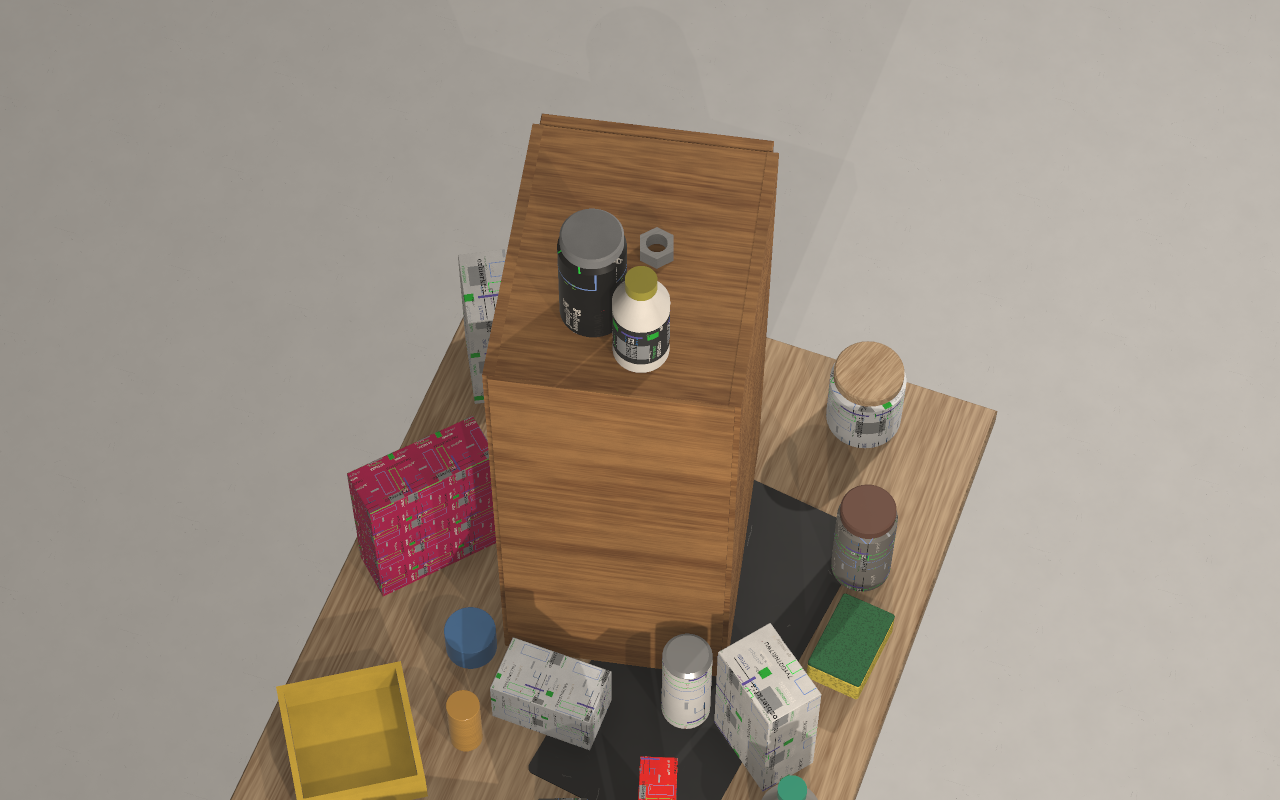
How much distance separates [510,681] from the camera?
3.265 metres

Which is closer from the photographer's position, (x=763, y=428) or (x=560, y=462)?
(x=560, y=462)

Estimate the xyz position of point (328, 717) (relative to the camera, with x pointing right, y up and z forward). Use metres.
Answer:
(-0.339, -0.345, 3.321)

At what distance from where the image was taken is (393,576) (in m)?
3.373

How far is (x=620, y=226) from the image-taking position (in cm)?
279.6

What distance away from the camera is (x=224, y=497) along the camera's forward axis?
437.7 centimetres

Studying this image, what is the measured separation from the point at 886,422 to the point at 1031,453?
1.007m

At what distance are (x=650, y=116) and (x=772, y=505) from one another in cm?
138.8

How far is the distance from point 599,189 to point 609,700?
0.633 meters

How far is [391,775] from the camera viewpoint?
3.286 m

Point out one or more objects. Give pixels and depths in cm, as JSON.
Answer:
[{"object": "bottle", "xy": [641, 321], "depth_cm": 279.8}, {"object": "box", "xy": [551, 693], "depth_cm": 325.7}]

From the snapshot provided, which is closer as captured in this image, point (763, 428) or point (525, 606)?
point (525, 606)

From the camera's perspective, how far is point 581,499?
304.4 centimetres

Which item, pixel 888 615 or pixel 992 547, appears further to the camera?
pixel 992 547

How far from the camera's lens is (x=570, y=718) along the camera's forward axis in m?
3.249

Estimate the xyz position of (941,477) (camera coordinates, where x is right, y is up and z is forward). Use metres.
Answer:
(0.343, -0.088, 3.477)

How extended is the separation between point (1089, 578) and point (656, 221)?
1.547 meters

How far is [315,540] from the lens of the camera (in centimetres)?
434.1
